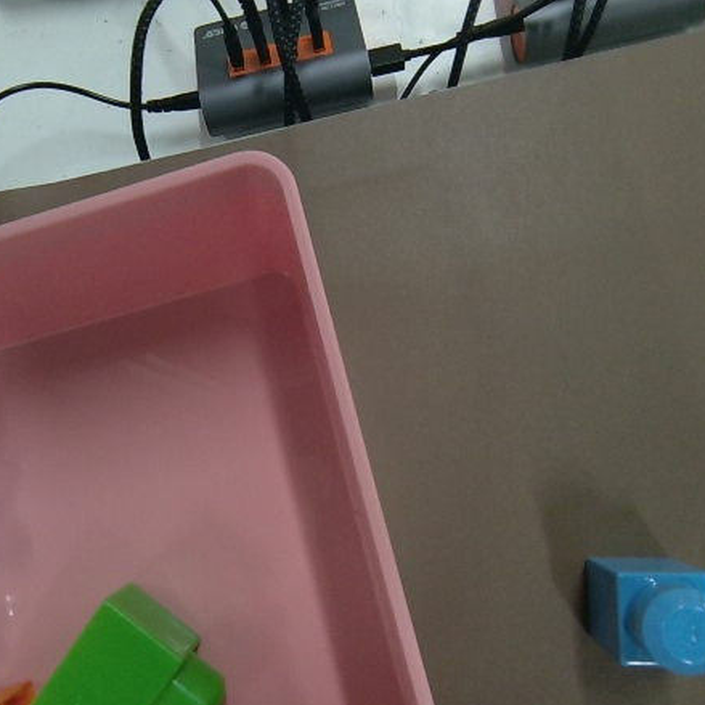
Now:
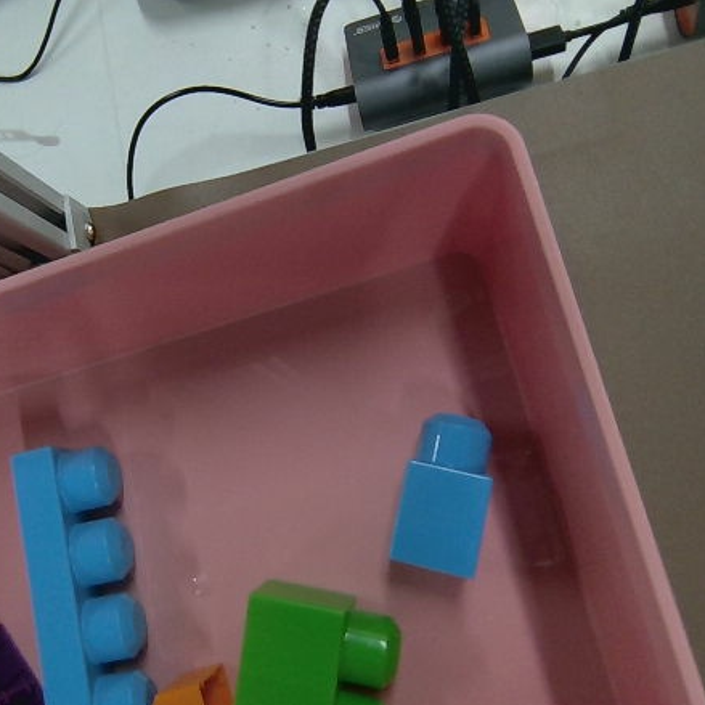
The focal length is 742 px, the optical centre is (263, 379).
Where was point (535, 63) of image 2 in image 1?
[375, 80]
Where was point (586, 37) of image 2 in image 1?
[425, 57]
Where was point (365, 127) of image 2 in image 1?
[211, 134]
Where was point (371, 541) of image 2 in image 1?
[184, 559]
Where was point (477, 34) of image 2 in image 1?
[321, 47]
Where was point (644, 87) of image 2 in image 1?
[455, 118]
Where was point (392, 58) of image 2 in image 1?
[237, 66]
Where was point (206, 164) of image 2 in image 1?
[54, 161]
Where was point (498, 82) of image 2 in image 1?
[342, 96]
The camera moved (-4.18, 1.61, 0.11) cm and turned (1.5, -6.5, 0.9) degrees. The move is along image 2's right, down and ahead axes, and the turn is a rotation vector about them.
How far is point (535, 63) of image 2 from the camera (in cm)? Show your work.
Same point in image 1: (375, 80)
Lens distortion: small
Corrected for the turn = (375, 80) rotated by (-1.5, 6.5, -0.9) degrees = (457, 93)
Parallax in x = 457 - 535 = -78 px
Pixels from centre = 457 - 263 = 194 px
Depth = (focal length · move right - pixels from centre · move ahead) / parallax = (742 · (-4.18) - 194 · 0.11) / (-78) = (-3101.56 - 21.34) / (-78) = -3122.9 / (-78) = 40.0 cm
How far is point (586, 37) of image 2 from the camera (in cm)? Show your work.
Same point in image 1: (425, 57)
Lens distortion: small
Corrected for the turn = (425, 57) rotated by (-1.5, 6.5, -0.9) degrees = (508, 67)
Parallax in x = 508 - 586 = -78 px
Pixels from centre = 508 - 263 = 245 px
Depth = (focal length · move right - pixels from centre · move ahead) / parallax = (742 · (-4.18) - 245 · 0.11) / (-78) = (-3101.56 - 26.95) / (-78) = -3128.51 / (-78) = 40.1 cm
